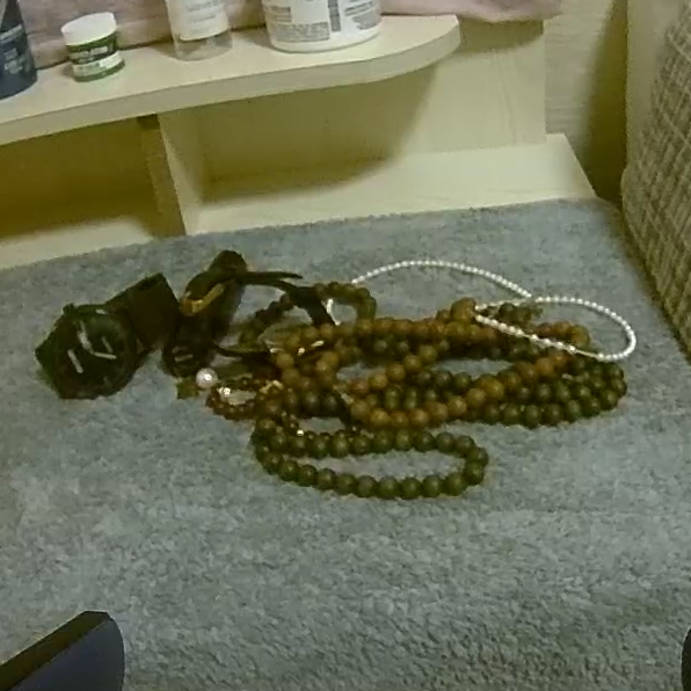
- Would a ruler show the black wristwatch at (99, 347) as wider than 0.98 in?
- Yes.
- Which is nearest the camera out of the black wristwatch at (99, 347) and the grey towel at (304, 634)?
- The grey towel.
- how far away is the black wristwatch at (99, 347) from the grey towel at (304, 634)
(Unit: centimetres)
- 17.3 cm.
